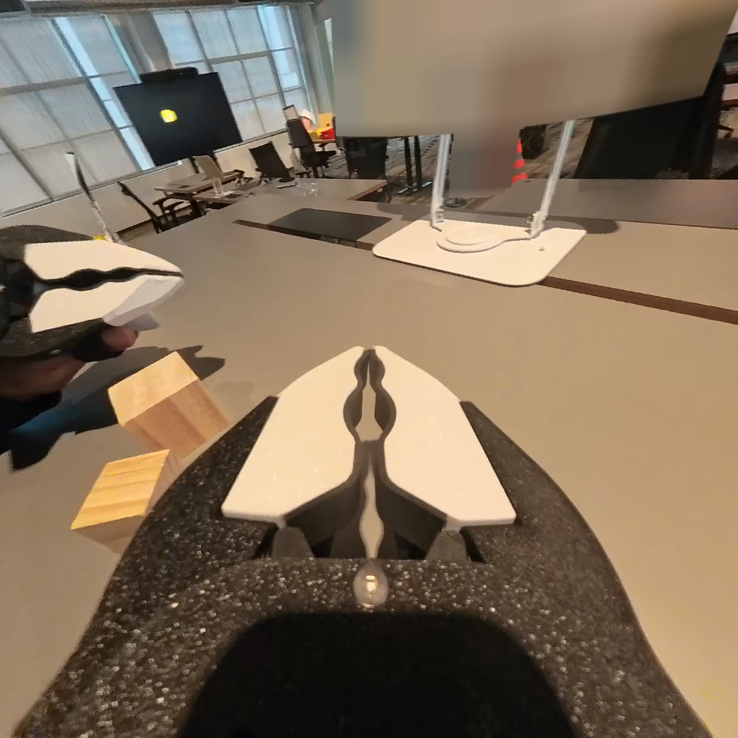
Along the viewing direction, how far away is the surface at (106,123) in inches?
192.8in.

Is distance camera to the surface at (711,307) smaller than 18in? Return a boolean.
True

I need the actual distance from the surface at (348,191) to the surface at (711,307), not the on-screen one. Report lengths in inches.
109.4in.

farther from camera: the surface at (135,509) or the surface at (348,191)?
The surface at (348,191).

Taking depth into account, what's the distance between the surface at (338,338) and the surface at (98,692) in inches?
10.6in.

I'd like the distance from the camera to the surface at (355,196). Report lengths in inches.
96.8in.

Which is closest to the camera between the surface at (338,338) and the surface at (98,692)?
The surface at (98,692).

